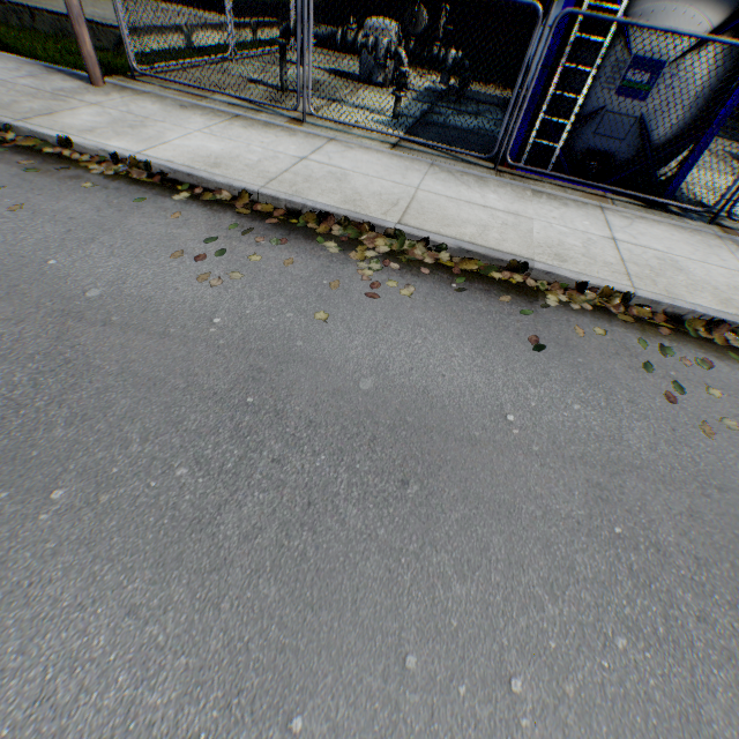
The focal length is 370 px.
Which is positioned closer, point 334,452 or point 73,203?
point 334,452

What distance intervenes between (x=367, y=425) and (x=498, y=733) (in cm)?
175

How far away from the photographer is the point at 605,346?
3.85 metres

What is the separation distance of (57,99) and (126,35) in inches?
84.9

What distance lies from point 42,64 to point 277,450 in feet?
33.7

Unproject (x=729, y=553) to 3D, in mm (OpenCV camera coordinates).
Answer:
(2384, 1221, 2449)

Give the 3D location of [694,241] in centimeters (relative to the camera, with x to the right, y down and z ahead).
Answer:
(502, -197, 571)

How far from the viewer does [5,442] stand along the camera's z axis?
2287 millimetres

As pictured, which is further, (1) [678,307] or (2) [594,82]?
(2) [594,82]

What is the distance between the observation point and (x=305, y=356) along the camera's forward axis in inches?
124

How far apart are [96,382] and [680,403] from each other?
491 cm

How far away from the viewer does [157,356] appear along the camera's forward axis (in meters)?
2.93

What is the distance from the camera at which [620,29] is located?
215 inches

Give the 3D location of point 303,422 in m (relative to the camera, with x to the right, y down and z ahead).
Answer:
(-0.48, 0.38, 2.70)

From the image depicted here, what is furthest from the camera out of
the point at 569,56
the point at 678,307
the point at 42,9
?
the point at 42,9

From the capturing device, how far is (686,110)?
19.2 feet

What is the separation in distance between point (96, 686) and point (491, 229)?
549 cm

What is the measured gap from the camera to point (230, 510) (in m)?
2.20

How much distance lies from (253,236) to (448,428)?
3.25 m

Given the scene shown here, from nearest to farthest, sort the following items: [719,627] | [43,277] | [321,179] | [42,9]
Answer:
[719,627]
[43,277]
[321,179]
[42,9]

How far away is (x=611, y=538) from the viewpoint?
2408 millimetres

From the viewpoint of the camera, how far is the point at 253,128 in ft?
21.3

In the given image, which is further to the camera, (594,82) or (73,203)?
(594,82)
